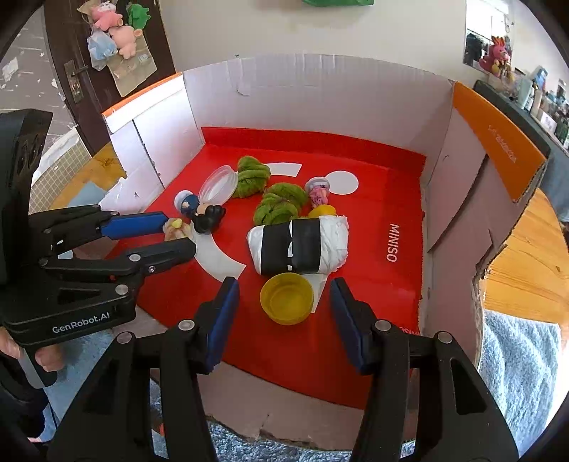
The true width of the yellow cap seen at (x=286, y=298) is 3.1 centimetres.
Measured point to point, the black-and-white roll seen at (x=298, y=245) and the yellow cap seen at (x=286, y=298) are 3.3 centimetres apart.
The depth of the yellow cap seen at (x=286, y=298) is 12.5 centimetres.
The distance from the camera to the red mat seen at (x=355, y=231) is 15.8 centimetres.
